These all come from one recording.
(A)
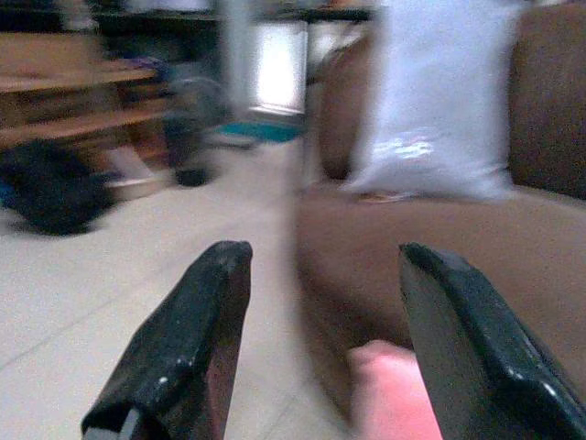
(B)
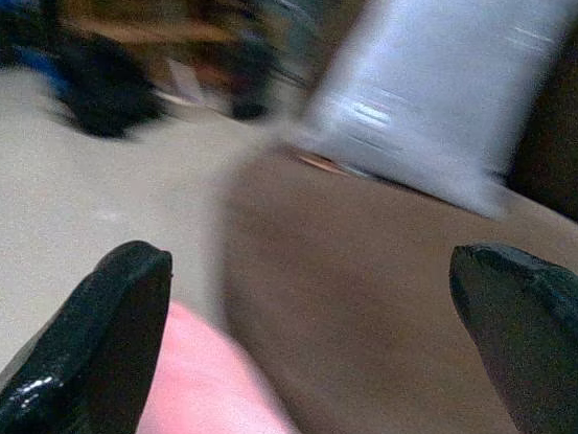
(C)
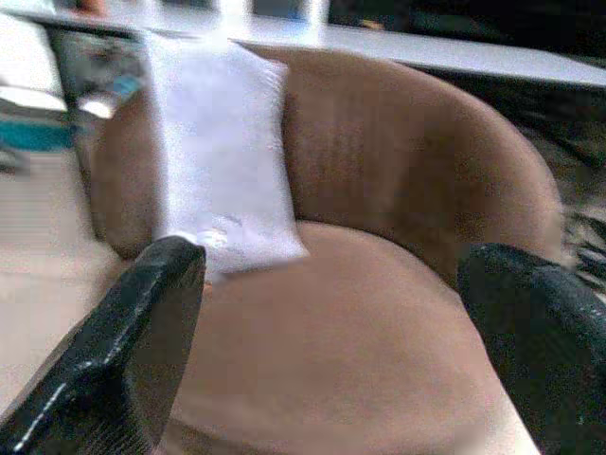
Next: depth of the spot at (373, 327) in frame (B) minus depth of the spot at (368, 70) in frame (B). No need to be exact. -7 inches.
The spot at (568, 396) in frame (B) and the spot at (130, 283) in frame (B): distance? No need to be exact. 3 inches.
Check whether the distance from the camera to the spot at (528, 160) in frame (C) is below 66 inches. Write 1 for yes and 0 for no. 1
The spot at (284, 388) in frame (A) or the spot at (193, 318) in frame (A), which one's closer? The spot at (193, 318) in frame (A).
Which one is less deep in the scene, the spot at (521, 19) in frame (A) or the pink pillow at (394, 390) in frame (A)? The pink pillow at (394, 390) in frame (A).
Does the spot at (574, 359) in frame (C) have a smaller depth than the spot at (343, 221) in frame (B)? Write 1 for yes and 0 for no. 1
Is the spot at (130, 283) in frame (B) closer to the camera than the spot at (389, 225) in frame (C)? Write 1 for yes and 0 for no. 1
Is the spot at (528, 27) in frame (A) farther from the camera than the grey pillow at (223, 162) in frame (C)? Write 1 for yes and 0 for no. 1
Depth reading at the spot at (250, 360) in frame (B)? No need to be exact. 16 inches.
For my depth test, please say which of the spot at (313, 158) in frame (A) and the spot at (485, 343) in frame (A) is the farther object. The spot at (313, 158) in frame (A).
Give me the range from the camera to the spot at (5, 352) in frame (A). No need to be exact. 32 inches.
